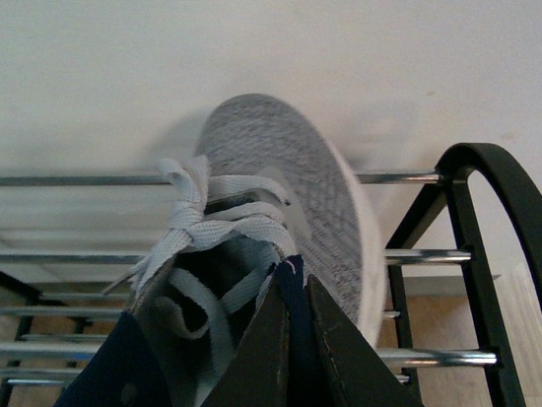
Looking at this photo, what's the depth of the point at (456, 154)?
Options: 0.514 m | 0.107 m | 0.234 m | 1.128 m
0.234 m
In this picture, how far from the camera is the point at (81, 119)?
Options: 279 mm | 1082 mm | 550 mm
279 mm
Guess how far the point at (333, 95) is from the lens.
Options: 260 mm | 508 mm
260 mm
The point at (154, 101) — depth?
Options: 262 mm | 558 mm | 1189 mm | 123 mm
262 mm
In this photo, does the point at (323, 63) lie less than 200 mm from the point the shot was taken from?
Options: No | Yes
No
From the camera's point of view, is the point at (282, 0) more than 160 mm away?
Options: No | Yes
Yes
